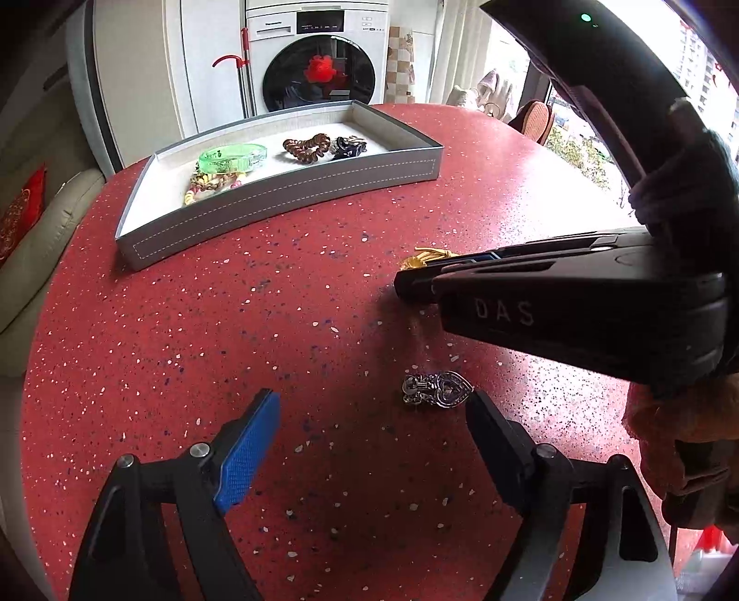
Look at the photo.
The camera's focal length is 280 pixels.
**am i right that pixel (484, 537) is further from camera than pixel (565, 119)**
No.

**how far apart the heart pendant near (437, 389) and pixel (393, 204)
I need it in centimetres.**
15.8

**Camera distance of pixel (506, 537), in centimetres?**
9.2

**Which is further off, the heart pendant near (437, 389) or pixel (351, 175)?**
pixel (351, 175)

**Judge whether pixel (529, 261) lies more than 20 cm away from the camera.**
No.

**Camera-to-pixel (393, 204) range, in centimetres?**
22.3

